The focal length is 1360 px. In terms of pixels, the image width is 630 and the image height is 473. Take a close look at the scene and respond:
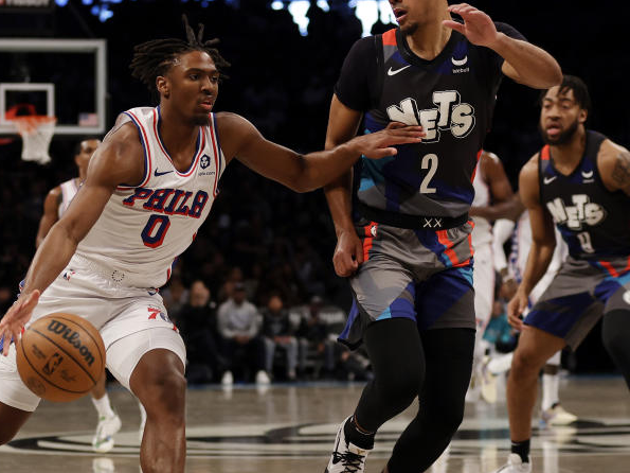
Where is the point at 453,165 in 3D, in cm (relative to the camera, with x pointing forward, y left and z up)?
(512, -52, 26)

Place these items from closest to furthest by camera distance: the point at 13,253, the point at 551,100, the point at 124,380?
1. the point at 124,380
2. the point at 551,100
3. the point at 13,253

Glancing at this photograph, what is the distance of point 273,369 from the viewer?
54.1 feet

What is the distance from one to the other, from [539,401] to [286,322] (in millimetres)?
4447

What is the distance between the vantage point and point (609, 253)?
708 centimetres

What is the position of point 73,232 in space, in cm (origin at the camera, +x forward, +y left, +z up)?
(470, 84, 1)

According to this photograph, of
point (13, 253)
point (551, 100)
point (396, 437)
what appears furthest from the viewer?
point (13, 253)

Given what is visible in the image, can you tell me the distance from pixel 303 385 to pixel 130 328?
35.0ft

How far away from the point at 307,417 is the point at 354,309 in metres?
6.01

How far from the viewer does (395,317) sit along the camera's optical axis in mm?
4911

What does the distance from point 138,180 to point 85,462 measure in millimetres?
3470

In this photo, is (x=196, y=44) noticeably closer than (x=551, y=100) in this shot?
Yes

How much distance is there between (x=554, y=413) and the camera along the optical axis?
1028 cm

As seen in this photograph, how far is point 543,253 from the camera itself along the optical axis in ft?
23.3

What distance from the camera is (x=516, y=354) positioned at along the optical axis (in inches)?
271

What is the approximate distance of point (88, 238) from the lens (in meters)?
5.13

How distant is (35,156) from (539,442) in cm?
631

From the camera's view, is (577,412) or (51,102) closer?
(577,412)

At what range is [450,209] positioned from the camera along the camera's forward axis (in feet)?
16.9

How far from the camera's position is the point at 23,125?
13383 millimetres

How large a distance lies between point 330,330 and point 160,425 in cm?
1210

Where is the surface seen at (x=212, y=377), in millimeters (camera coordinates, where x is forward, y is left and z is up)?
(15972, 1206, -1649)

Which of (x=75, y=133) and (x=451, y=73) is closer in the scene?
(x=451, y=73)
